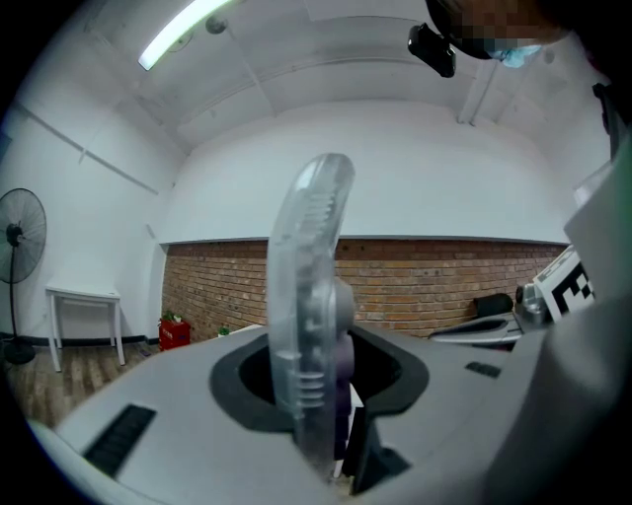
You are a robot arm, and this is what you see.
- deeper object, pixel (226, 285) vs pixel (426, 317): pixel (226, 285)
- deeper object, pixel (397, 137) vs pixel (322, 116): pixel (322, 116)
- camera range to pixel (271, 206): 1088 mm
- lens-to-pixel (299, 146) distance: 1173 mm
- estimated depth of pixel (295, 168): 1121 mm
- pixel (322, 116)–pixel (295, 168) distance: 738 mm
